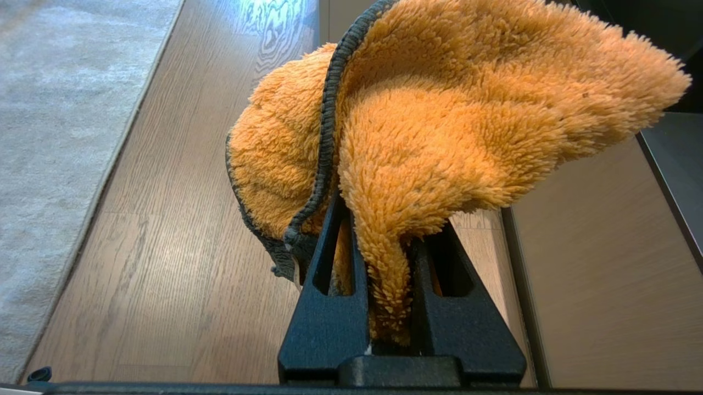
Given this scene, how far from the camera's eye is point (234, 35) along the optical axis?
107.8cm

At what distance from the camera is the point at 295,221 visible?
0.124 metres

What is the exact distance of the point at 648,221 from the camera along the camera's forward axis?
43.2 centimetres

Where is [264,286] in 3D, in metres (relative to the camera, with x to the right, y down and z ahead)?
(-0.174, 0.182, 0.709)

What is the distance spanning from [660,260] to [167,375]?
763mm

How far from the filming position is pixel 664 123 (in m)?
0.462

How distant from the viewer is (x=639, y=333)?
0.435 meters

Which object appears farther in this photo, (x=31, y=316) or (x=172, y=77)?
(x=172, y=77)

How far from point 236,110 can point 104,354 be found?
614 mm

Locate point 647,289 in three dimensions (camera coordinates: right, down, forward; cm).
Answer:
(36.9, 11.5, 42.6)

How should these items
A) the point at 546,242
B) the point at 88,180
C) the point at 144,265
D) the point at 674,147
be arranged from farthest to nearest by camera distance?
the point at 88,180
the point at 144,265
the point at 546,242
the point at 674,147

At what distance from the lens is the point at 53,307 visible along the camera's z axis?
0.659 meters

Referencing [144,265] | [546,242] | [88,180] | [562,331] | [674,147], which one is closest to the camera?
[674,147]

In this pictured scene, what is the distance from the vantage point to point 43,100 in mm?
894

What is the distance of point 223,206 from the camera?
79.1 cm

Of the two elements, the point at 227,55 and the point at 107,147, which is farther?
the point at 227,55

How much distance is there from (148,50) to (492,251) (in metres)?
1.083

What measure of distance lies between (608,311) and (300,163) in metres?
0.555

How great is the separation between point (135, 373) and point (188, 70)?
0.773 m

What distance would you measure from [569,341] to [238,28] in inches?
46.03

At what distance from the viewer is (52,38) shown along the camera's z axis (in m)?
1.005

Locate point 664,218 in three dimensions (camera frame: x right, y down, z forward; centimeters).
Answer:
(37.6, 2.6, 41.1)

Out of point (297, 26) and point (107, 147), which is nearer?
point (107, 147)
